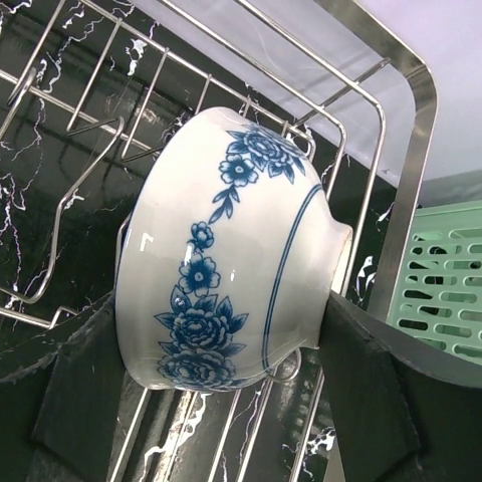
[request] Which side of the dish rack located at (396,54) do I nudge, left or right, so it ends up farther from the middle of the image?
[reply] left
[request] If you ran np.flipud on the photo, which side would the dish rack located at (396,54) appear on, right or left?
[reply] right
